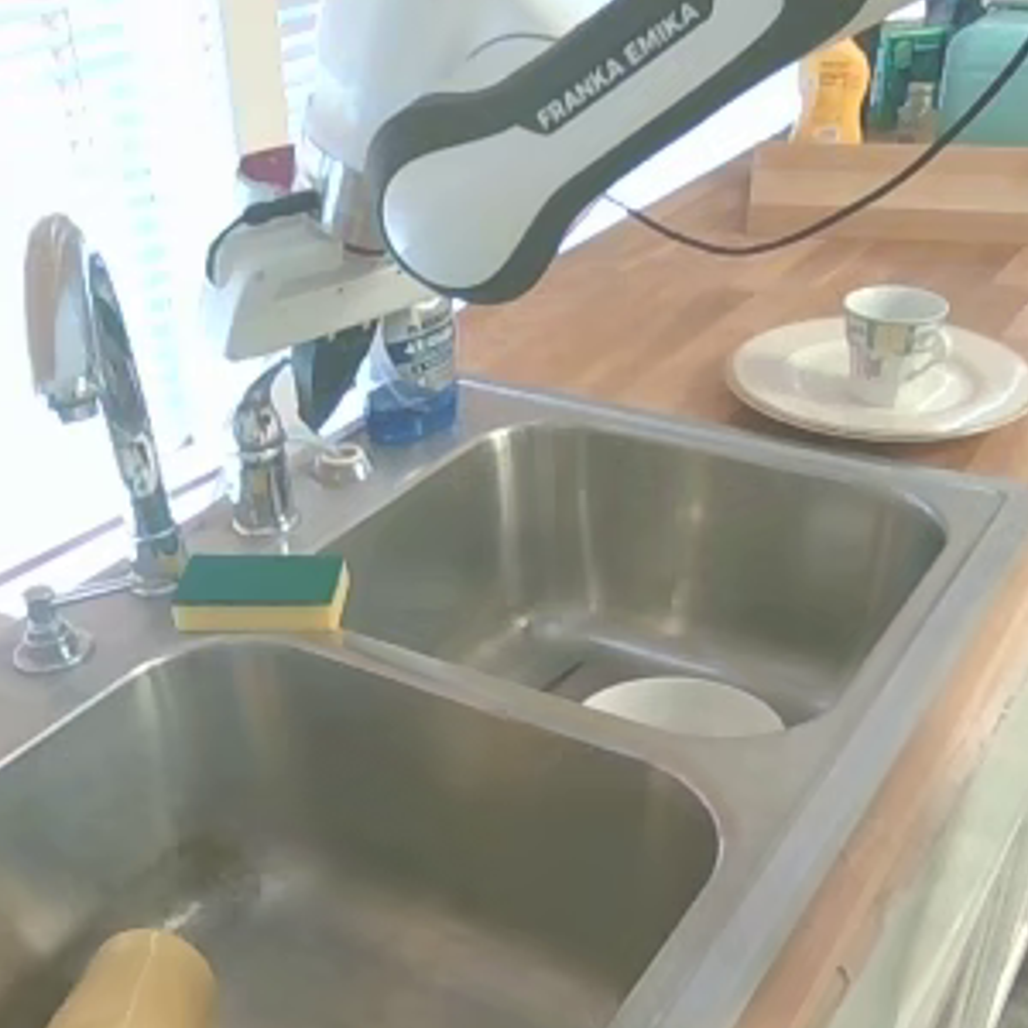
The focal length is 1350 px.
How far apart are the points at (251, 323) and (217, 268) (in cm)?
3.9
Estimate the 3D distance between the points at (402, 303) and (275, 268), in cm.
11.8
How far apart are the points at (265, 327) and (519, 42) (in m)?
0.22
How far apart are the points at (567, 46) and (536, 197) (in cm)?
6.3
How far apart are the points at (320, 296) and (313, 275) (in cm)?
1.6
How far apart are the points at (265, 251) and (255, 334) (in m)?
0.06
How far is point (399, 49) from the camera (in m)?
0.66
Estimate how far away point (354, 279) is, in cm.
79.6
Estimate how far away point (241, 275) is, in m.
0.73
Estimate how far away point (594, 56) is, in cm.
55.9
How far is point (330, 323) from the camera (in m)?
0.81
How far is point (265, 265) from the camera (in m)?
0.74
